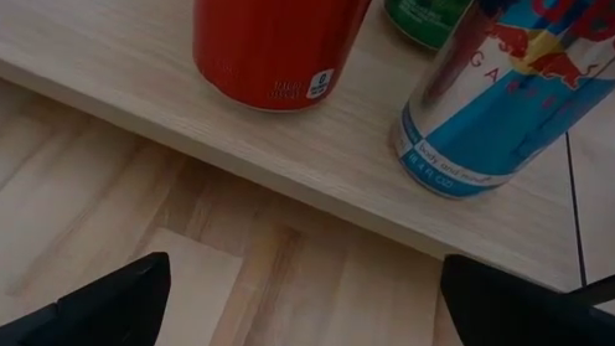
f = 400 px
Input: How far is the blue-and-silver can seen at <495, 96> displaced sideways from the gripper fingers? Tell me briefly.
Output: It's 6.0 cm to the right.
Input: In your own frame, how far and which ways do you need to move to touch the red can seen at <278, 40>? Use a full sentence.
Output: You'd move 0.9 cm to the left, 6.1 cm up and 4.9 cm forward.
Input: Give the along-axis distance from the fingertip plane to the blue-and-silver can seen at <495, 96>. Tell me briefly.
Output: 3.4 cm in the pointing direction.
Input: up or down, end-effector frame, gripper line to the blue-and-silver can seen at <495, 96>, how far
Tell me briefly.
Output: 4.5 cm up.
